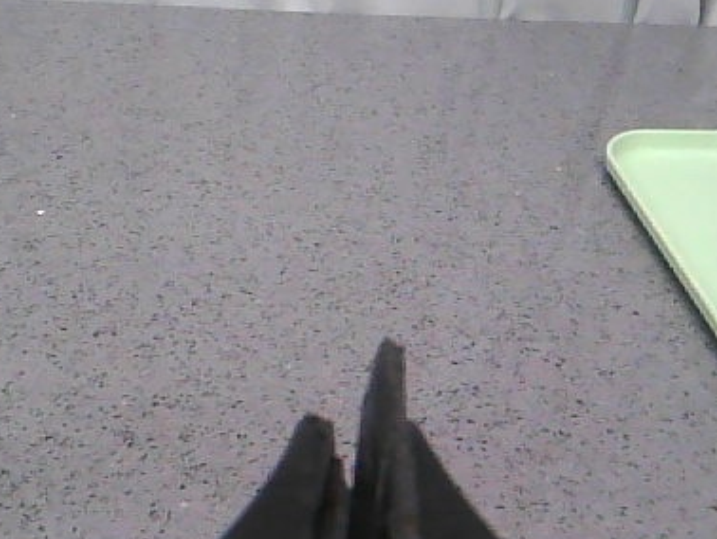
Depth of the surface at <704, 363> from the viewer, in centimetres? 40.3
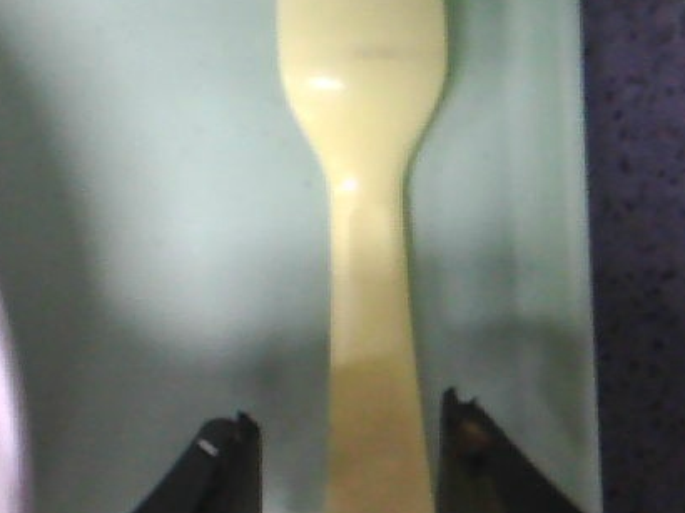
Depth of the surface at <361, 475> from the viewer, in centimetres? 13.5
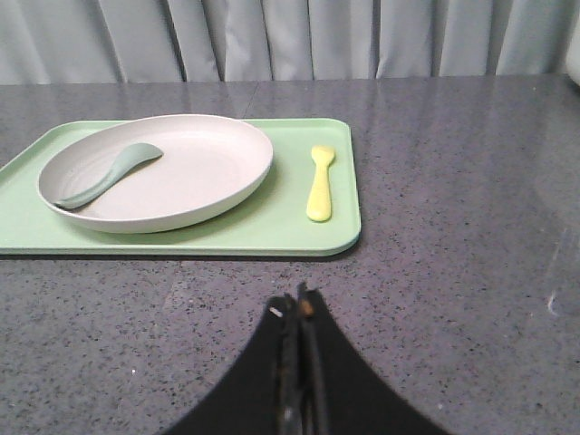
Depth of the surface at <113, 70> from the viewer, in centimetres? 77.0
